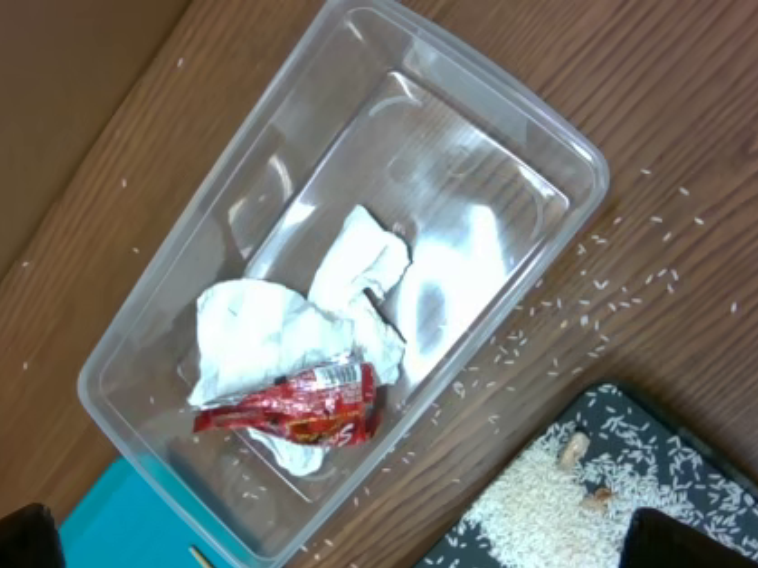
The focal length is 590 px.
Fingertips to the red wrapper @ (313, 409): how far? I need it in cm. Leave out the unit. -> 32.1
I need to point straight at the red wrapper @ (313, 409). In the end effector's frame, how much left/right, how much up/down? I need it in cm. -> left 1.9; down 15.6
